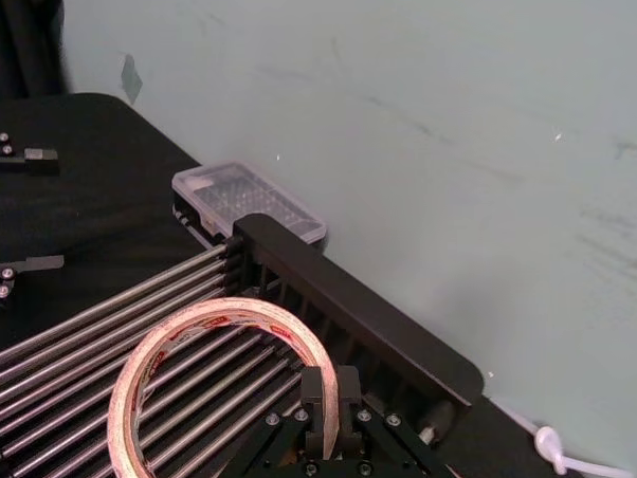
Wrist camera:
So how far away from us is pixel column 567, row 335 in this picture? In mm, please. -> Looking through the camera, pixel column 567, row 335 is about 289 mm away.
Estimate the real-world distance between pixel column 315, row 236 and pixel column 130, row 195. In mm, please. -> Taking depth into account, pixel column 315, row 236 and pixel column 130, row 195 are 239 mm apart.
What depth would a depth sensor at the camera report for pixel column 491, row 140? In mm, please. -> Pixel column 491, row 140 sits 281 mm from the camera.
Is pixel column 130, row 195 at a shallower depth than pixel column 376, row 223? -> nope
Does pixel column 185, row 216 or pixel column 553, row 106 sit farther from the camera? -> Comparing pixel column 185, row 216 with pixel column 553, row 106, the object at greater depth is pixel column 185, row 216.
